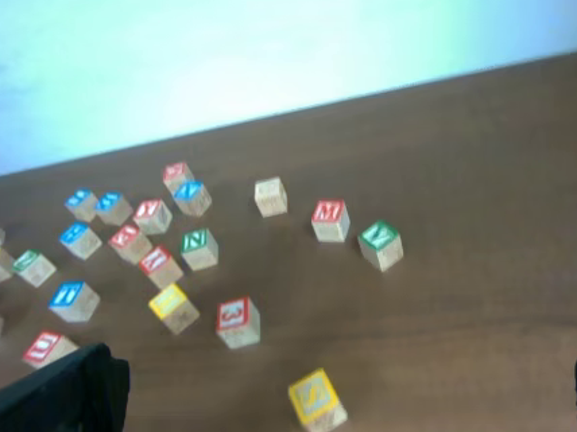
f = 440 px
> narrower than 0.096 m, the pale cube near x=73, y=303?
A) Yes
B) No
A
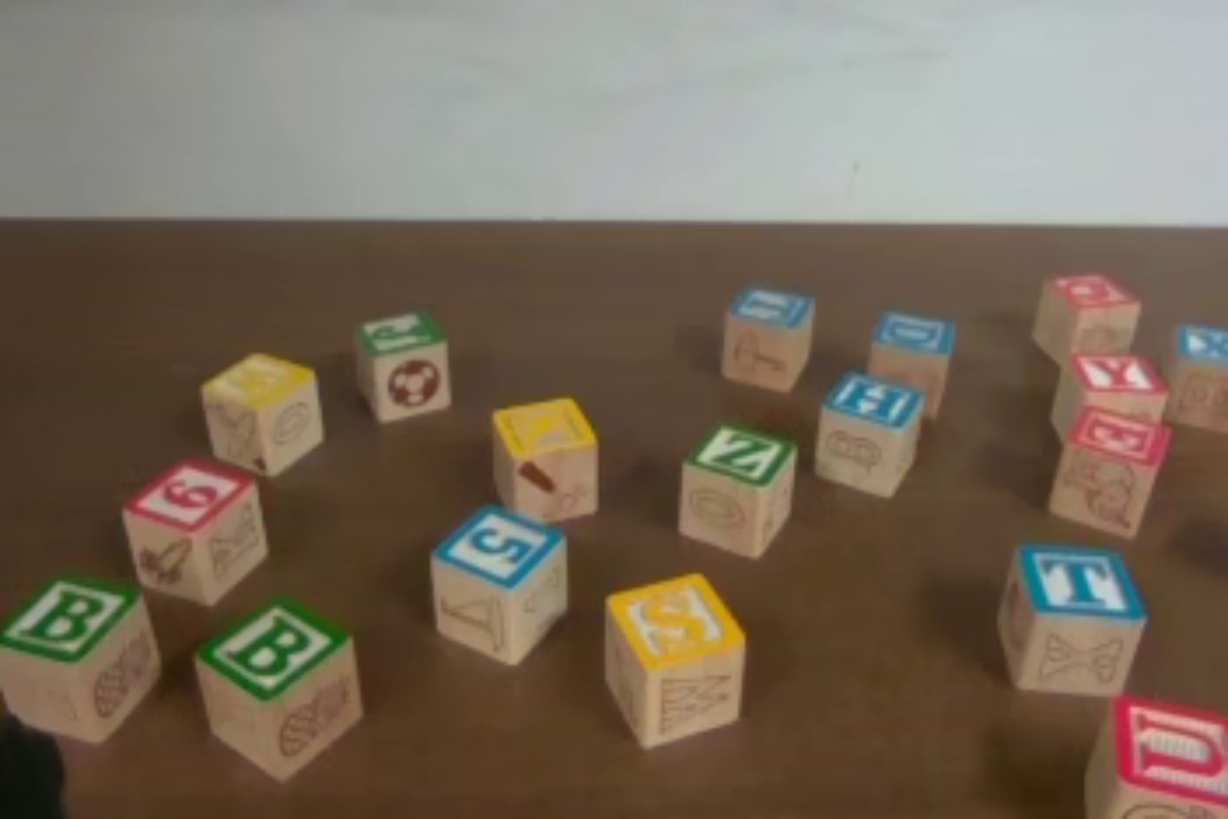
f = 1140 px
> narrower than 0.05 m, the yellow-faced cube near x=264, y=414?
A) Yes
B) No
A
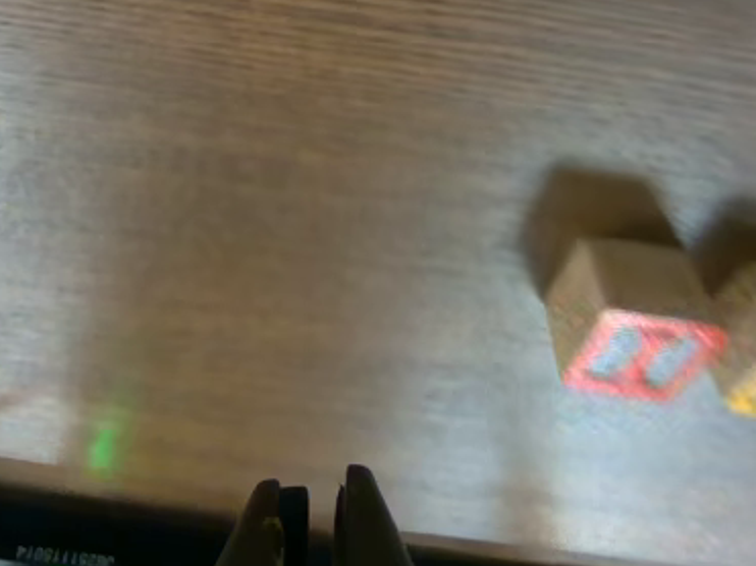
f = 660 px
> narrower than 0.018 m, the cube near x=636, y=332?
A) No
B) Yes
A
